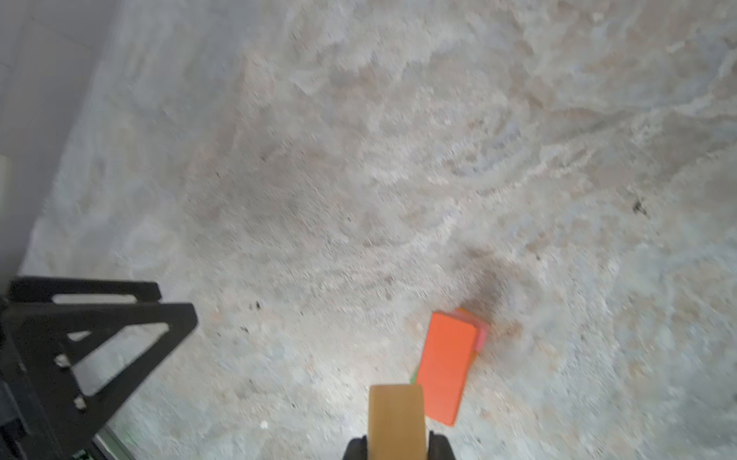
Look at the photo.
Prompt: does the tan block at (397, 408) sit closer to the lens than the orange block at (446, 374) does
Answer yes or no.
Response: yes

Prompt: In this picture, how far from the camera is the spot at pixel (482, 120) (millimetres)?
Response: 281

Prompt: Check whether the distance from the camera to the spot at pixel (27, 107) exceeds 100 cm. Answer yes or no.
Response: no

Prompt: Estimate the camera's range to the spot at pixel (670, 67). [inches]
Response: 9.1

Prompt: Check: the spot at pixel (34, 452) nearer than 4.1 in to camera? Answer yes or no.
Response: no

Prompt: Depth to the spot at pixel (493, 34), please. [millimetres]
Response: 285

